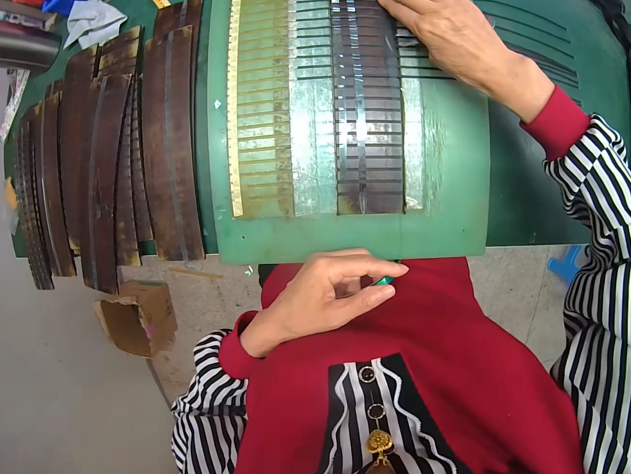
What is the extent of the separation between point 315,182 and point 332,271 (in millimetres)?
91

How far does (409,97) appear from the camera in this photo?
0.257 meters

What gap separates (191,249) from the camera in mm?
303

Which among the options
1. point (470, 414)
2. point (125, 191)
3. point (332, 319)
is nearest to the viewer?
point (470, 414)

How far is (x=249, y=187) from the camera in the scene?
28.5cm

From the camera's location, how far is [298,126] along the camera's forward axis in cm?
27.3

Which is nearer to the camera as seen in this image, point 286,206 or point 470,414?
point 470,414

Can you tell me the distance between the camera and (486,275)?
3.500ft

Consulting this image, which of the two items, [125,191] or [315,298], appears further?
[125,191]

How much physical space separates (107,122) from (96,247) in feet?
0.494

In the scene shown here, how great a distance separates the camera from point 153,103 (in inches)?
10.43

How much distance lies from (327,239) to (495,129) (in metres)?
0.228

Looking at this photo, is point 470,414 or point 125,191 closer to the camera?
point 470,414

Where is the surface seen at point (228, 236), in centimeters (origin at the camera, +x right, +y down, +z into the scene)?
(-9.2, 0.0, 30.2)

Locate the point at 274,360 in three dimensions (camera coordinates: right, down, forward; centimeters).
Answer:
(-3.7, 10.8, 24.1)

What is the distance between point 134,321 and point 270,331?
3.124 feet

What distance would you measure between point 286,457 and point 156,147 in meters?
0.315

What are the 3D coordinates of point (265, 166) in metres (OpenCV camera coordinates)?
(-0.050, -0.070, 0.279)

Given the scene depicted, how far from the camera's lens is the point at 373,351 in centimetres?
20.4

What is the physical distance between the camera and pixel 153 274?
1124 mm

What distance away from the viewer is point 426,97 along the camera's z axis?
25.7 centimetres

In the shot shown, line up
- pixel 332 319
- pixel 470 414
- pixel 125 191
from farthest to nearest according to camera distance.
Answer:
pixel 125 191, pixel 332 319, pixel 470 414

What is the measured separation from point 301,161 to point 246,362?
207mm
